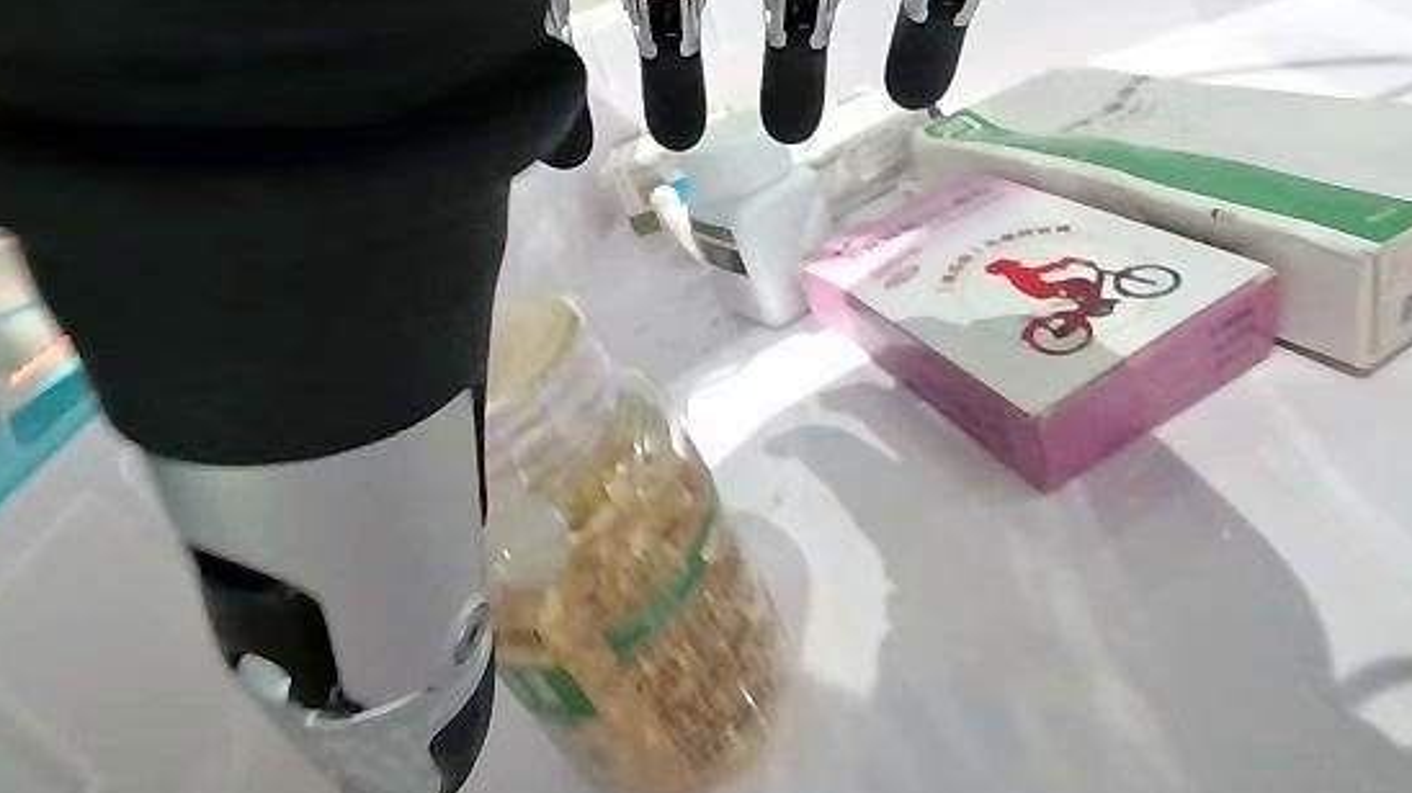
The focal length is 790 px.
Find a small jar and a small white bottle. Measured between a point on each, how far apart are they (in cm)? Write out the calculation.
Small jar: at (622, 536), depth ≈ 15.0 cm
Small white bottle: at (753, 202), depth ≈ 29.1 cm
Offset in the image plane ≈ 8.9 cm
Depth offset = 29.1 - 15.0 = 14.1 cm
Straight-line distance = √(offset in the image plane² + depth offset²) = √(8.9² + 14.1²) = 16.7 cm
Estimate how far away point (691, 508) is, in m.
0.159
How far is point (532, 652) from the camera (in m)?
0.150
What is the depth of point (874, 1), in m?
0.394
